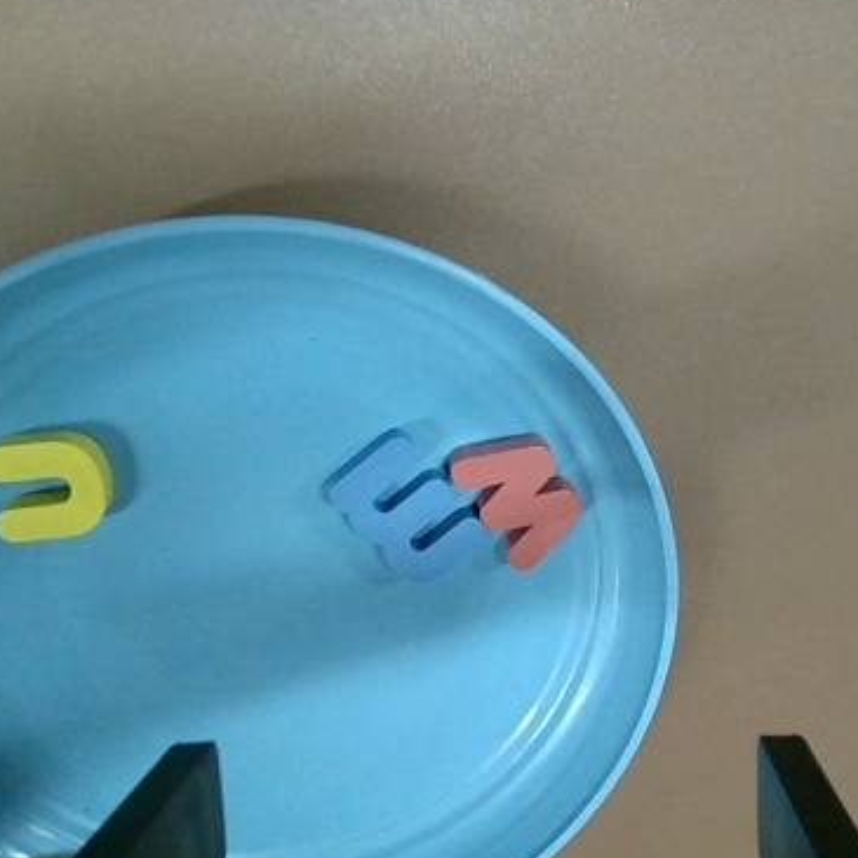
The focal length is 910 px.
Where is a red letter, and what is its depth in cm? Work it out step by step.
Pixel: (518, 504)
Edges: (487, 445), (556, 543)
Apparent size = √((556 − 487)² + (543 − 445)²) = 120 px
True size ≈ 3.1 cm
Depth = focal length × true size ÷ apparent size = 910 × 3.1 ÷ 120 = 23.5 cm
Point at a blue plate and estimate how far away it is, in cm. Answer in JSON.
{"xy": [504, 748], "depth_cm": 25.3}
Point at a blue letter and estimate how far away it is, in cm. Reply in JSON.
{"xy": [396, 508], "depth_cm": 22.2}
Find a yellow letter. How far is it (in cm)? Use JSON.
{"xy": [90, 483], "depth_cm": 20.2}
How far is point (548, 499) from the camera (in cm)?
22.7
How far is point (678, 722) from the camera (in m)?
0.274
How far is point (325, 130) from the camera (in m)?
0.202
